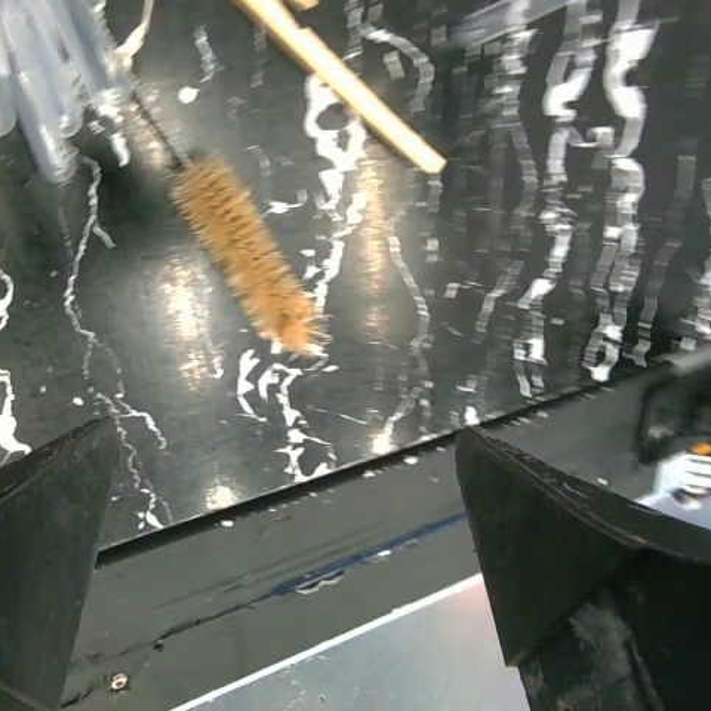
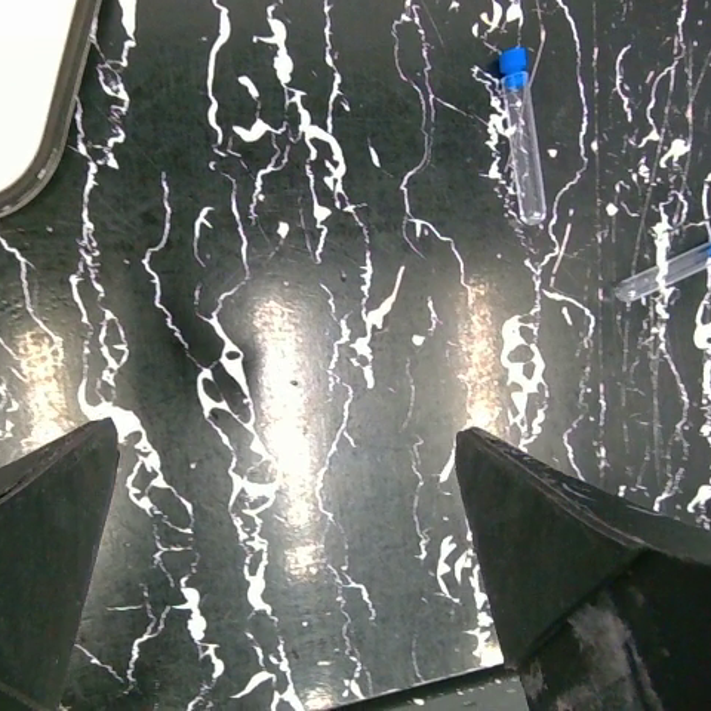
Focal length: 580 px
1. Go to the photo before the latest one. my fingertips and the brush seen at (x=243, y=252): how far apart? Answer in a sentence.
The brush seen at (x=243, y=252) sits 4.2 in from the gripper's fingertips.
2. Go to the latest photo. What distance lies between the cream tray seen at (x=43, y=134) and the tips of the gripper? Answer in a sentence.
Distance from the claw tips to the cream tray seen at (x=43, y=134) is estimated at 7.0 in.
